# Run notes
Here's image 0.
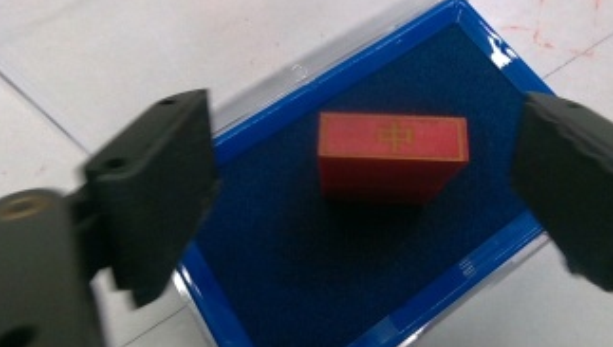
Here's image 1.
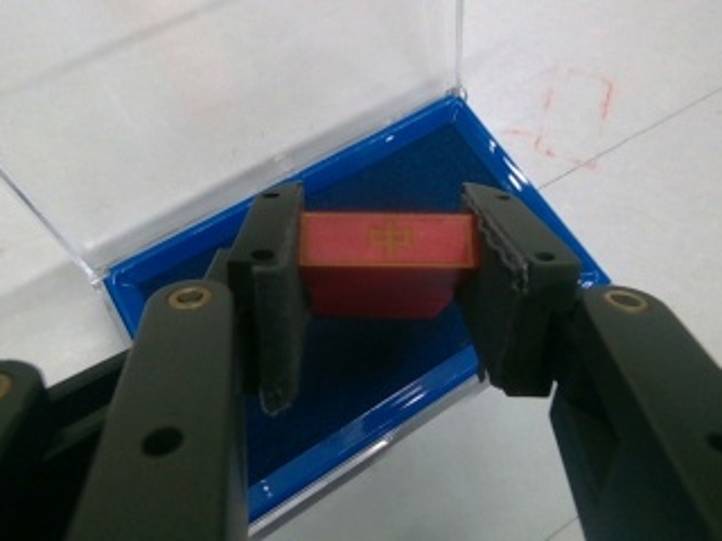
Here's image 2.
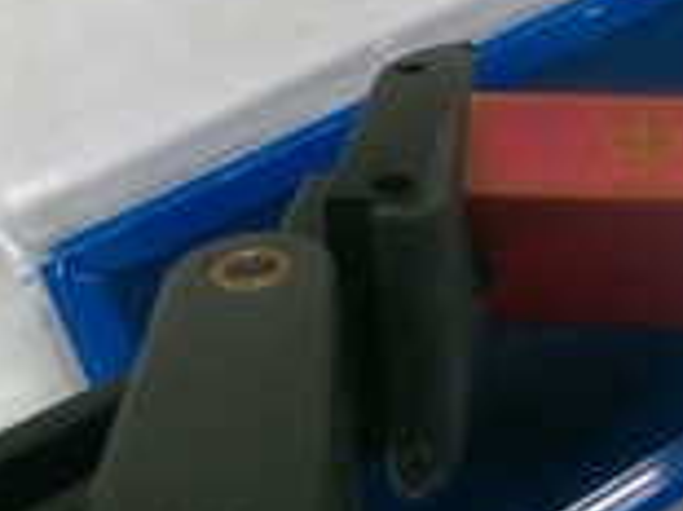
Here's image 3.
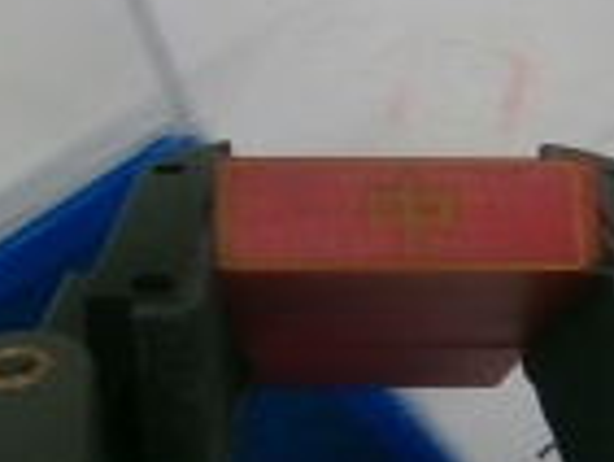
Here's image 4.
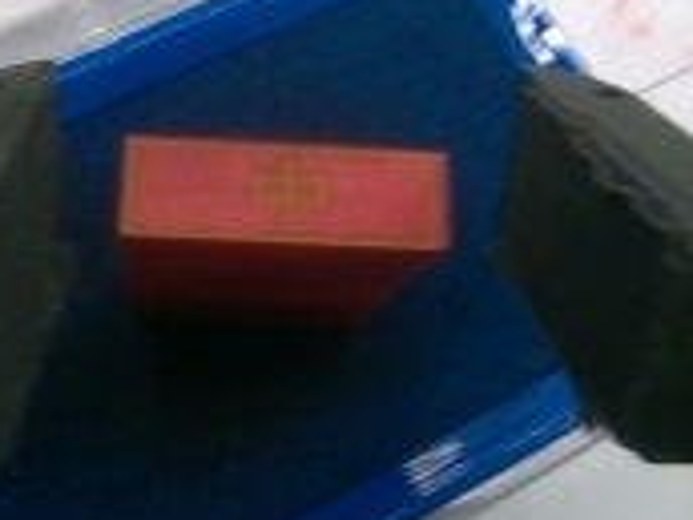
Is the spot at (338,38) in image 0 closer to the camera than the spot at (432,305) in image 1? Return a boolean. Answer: False
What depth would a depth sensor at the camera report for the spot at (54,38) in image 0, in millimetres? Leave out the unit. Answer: 173
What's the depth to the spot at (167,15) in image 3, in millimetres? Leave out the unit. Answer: 206
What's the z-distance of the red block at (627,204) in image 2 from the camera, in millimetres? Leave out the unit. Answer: 94
